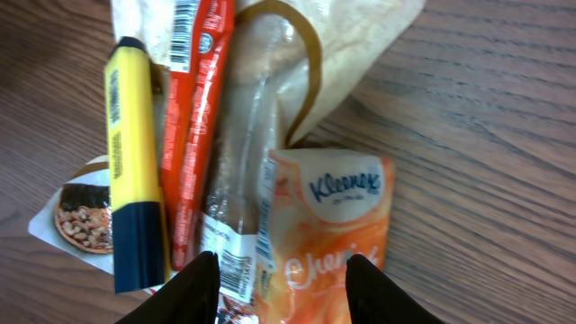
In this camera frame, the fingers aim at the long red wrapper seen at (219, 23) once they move up.
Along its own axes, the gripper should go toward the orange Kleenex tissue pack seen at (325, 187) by 1 centimeter right and 2 centimeters up.
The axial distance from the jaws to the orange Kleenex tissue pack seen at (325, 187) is 2 centimeters.
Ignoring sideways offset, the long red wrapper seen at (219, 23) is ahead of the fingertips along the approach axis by 5 centimeters.
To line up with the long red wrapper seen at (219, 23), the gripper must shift left.
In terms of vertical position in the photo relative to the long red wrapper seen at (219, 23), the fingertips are further down.
